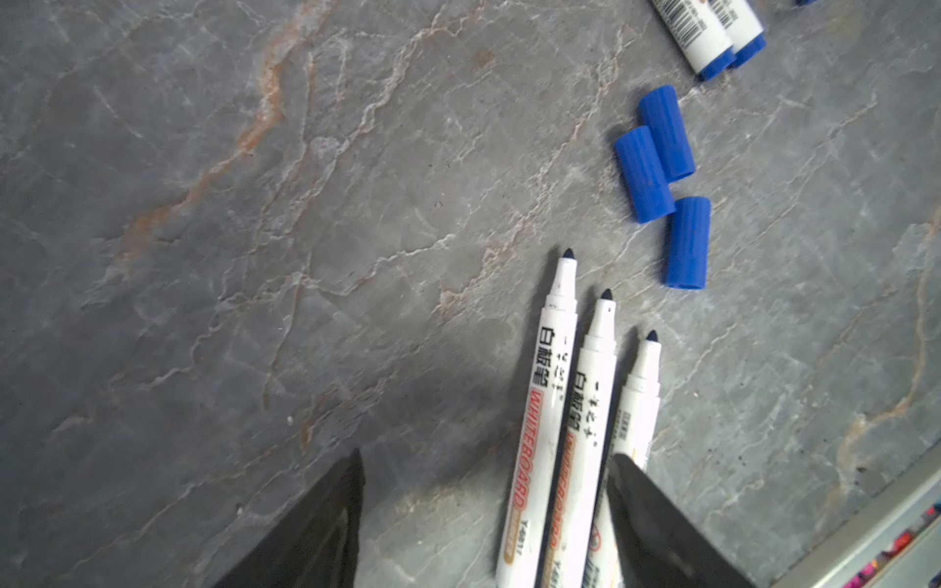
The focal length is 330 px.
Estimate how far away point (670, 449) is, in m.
0.141
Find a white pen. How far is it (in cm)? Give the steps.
Location: (527, 509)
Edge pixels: (525, 416), (561, 423)
Size in pixels = √((561 − 525)² + (423 − 416)²) = 37 px
True size ≈ 1.4 cm
Distance from the camera = focal length × true size ÷ size in pixels = 330 × 1.4 ÷ 37 = 12.5 cm
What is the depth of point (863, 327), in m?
0.156
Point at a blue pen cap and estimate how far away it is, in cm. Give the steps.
Location: (661, 115)
Edge pixels: (653, 90), (687, 175)
Size in pixels = √((687 − 653)² + (175 − 90)²) = 92 px
True size ≈ 3.5 cm
Distance from the camera = focal length × true size ÷ size in pixels = 330 × 3.5 ÷ 92 = 12.6 cm
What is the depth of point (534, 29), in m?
0.137
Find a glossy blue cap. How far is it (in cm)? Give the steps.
Location: (691, 219)
Edge pixels: (685, 288), (692, 197)
Size in pixels = √((692 − 685)² + (288 − 197)²) = 91 px
True size ≈ 3.5 cm
Distance from the camera = focal length × true size ÷ size in pixels = 330 × 3.5 ÷ 91 = 12.7 cm
